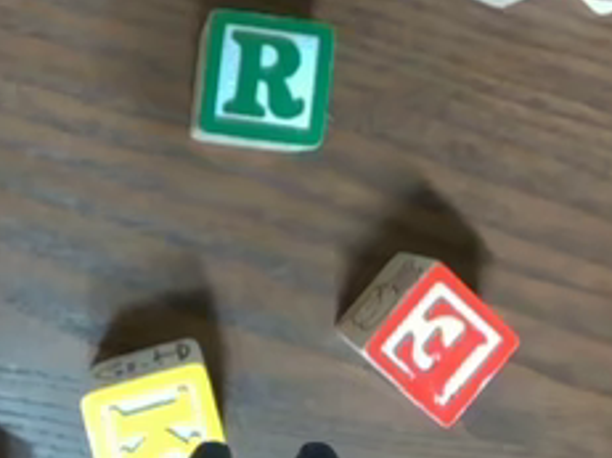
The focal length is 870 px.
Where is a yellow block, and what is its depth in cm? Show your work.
Pixel: (152, 414)
Edge pixels: (92, 457), (220, 421)
Span in pixels = sqrt((220 - 92)^2 + (457 - 421)^2) = 133 px
Physical span ≈ 3.0 cm
Depth = focal length * physical span / span in pixels = 870 * 3.0 / 133 = 19.6 cm
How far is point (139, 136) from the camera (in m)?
0.23
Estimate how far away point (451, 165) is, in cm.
24.0
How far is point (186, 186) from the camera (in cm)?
23.0
